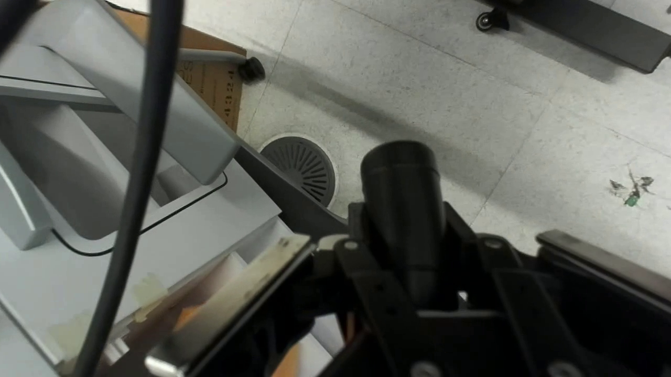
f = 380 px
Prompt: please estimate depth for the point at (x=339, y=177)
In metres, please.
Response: 0.991

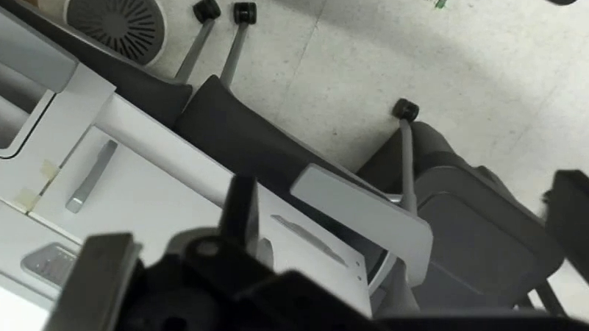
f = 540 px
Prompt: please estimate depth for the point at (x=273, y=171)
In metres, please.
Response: 0.896

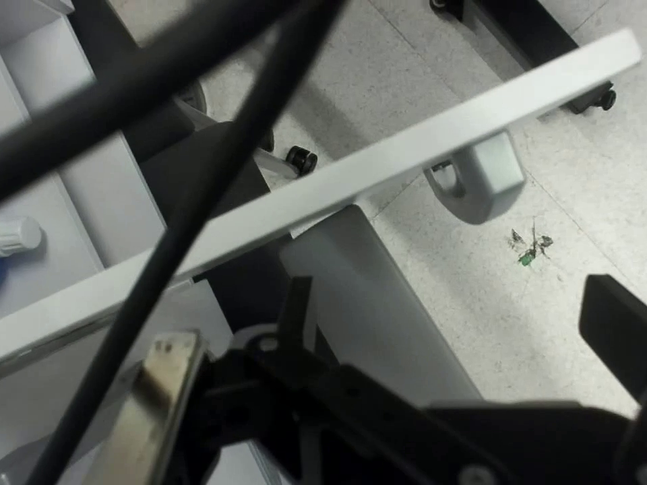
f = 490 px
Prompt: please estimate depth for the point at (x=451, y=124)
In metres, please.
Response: 0.127

